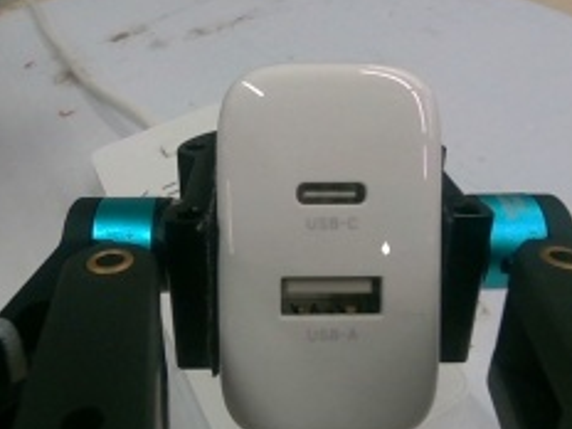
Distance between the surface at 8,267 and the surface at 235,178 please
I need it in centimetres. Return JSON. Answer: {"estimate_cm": 24.6}
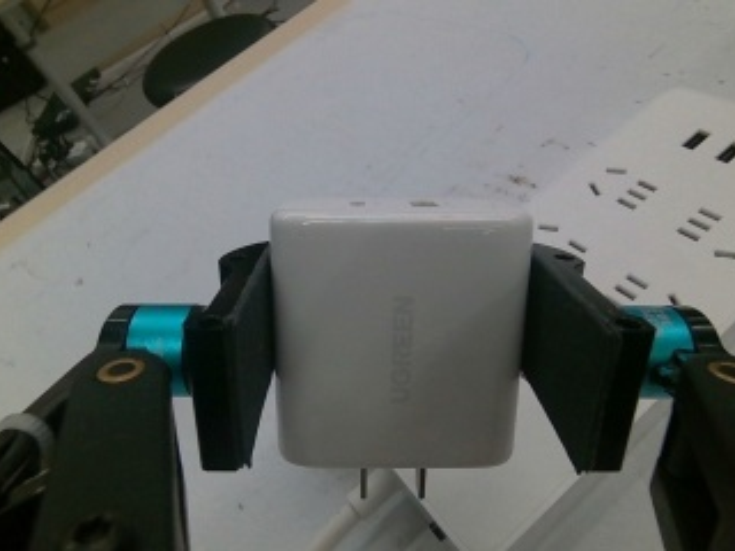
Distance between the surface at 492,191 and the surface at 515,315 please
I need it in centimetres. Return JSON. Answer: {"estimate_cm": 19.5}
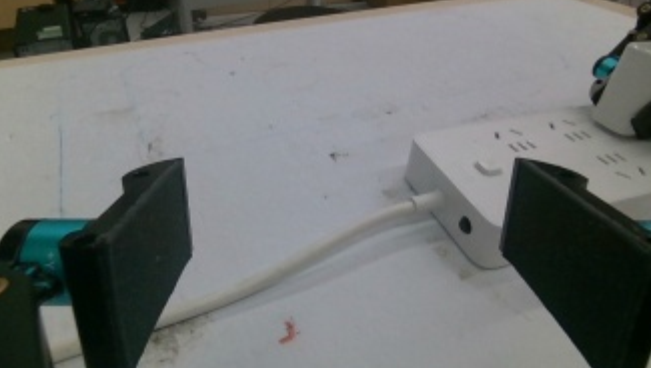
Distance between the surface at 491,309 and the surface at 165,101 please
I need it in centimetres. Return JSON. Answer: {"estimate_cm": 28.5}
